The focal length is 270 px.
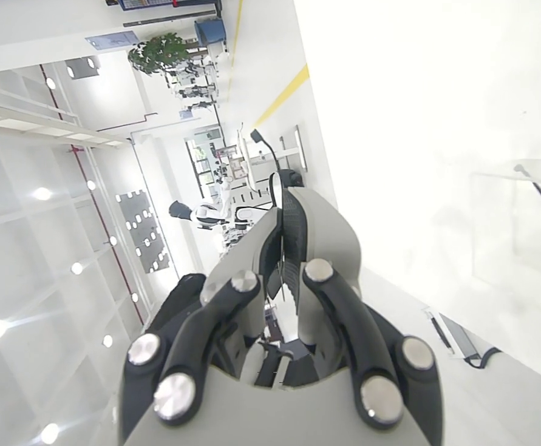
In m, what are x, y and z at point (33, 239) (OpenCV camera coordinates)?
(-4.148, 0.263, 4.967)

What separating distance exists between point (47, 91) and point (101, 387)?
6.251 meters

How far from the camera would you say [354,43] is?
0.344 m

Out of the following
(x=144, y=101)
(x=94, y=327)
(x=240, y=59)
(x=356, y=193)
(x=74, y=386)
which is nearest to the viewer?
(x=356, y=193)

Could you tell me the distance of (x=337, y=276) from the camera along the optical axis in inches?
3.40

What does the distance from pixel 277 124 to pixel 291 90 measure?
89.2 cm

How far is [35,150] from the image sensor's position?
551.2 cm

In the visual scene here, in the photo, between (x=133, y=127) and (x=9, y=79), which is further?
(x=133, y=127)

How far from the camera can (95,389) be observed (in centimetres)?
537.6

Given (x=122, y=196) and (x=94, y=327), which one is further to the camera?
(x=122, y=196)

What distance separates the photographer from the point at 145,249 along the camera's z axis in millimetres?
7107

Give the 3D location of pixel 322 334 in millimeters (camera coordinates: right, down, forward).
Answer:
(17, 36, 90)

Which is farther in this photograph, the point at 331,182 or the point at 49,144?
the point at 49,144

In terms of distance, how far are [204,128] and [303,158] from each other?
4672 millimetres

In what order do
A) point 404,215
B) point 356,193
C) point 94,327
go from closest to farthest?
point 404,215, point 356,193, point 94,327

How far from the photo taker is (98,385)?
5.440 metres

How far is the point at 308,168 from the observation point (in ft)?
9.339

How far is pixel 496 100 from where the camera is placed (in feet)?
0.643

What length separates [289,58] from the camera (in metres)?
2.347

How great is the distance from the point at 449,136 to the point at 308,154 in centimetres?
251.1

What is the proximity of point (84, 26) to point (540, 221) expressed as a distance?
5.912 metres

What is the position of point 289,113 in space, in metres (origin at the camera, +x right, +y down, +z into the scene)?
(0.222, -1.198, 2.866)

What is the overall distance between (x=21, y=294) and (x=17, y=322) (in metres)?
0.429
